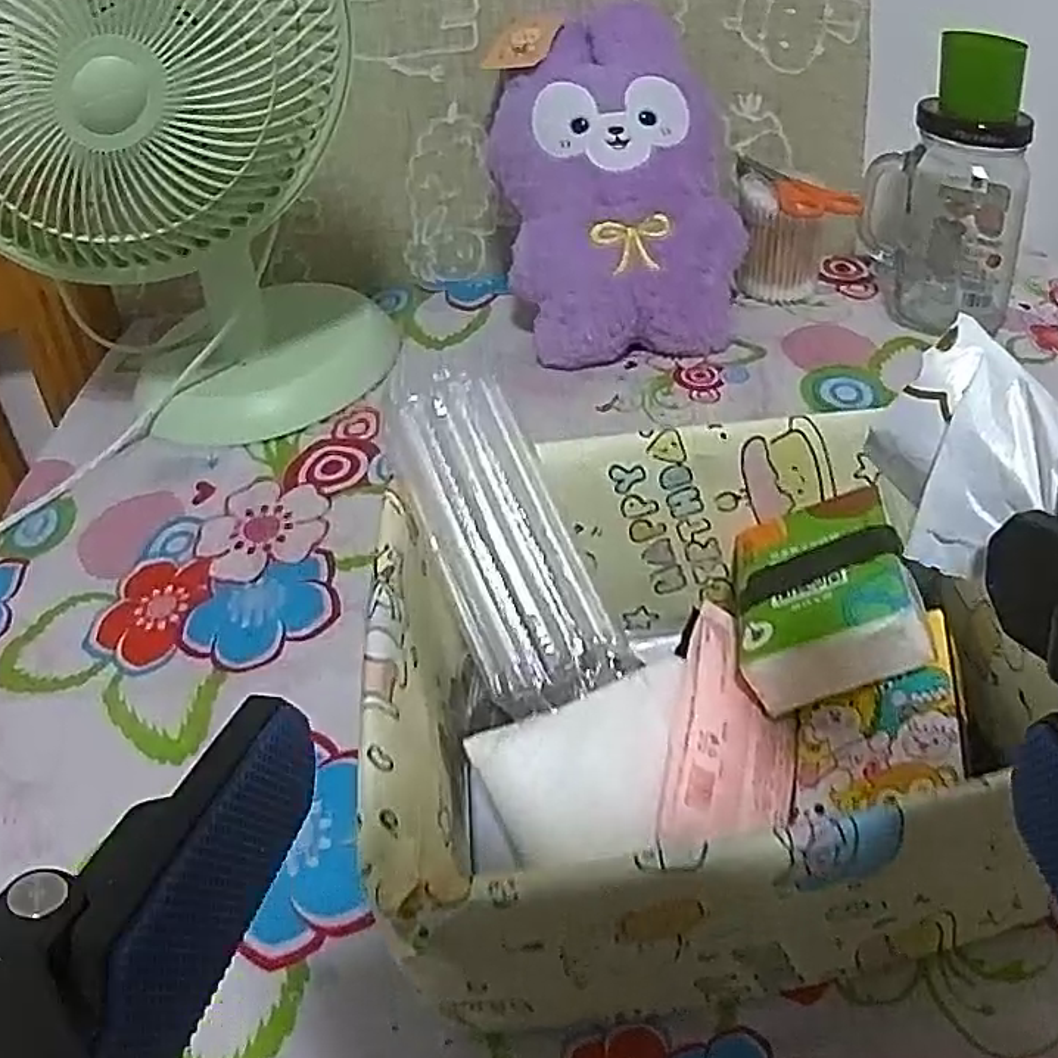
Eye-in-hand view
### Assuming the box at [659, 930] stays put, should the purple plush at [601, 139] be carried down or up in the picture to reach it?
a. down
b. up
a

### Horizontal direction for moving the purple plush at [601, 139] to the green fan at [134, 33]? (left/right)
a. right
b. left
b

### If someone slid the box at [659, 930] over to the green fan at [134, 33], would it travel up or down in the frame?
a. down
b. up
b

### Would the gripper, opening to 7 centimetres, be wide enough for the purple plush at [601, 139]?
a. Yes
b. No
b

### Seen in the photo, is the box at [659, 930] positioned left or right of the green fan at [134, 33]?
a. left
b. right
b

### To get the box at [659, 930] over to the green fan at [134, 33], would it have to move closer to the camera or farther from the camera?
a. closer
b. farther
b

